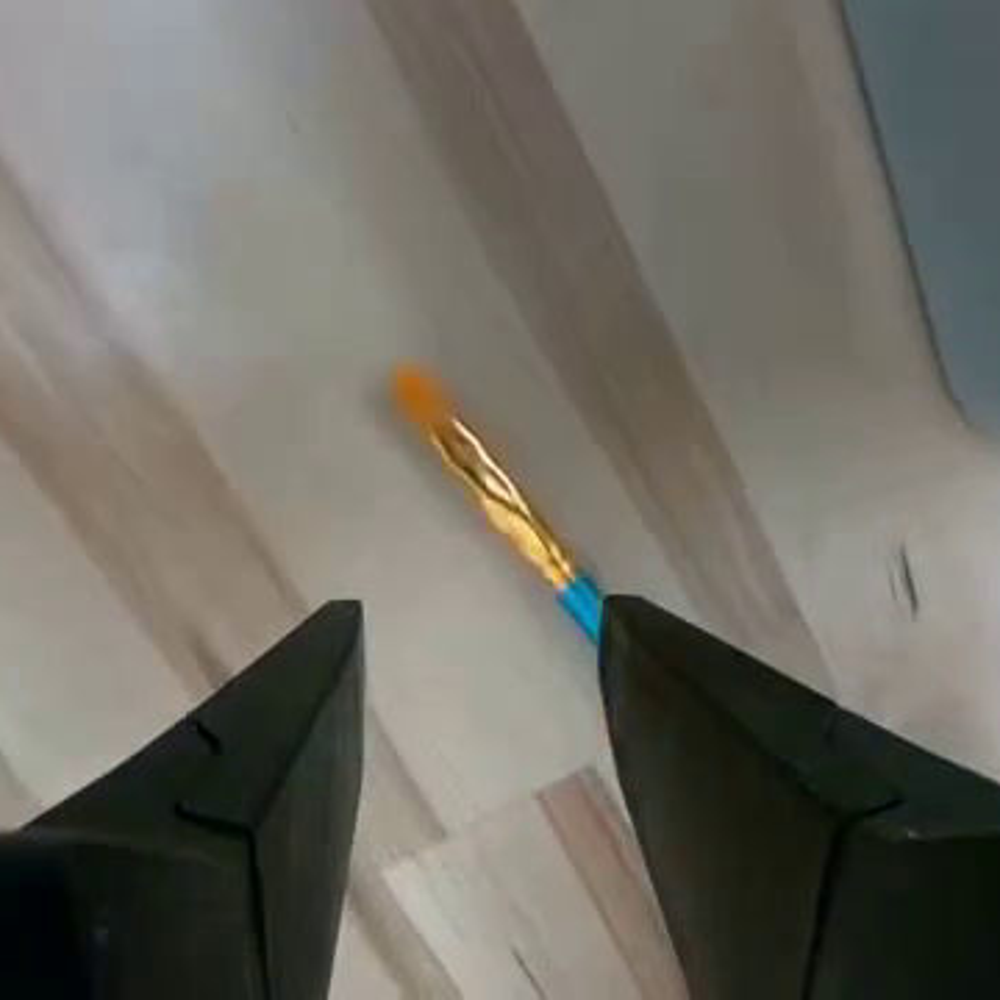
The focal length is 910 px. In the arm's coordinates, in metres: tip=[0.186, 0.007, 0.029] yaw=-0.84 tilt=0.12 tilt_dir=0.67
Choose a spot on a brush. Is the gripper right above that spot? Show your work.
Brush: at (495, 501)
Where the gripper would land: (478, 548)
Gap right in the image ≈ 0.003 m
Gap up in the image ≈ 0.008 m
Image right, in the arm's axes = (cos(yaw), sin(yaw)) = (cos(-0.84), sin(-0.84)) = (0.667, -0.745)
Image up, in the arm's axes = (-sin(yaw), cos(yaw)) = (0.745, 0.667)
Move = gap right × image right + gap up × image up = 0.003 × (0.667, -0.745) + 0.008 × (0.745, 0.667) = (0.008, 0.003) m
Goal = tip + move = (0.186, 0.007) + (0.008, 0.003) = (0.194, 0.010) m
Distance to move = √(0.008² + 0.003²) = 0.009 m
Lined up (within 0.02 m)? 0.009 < 0.02, so yes
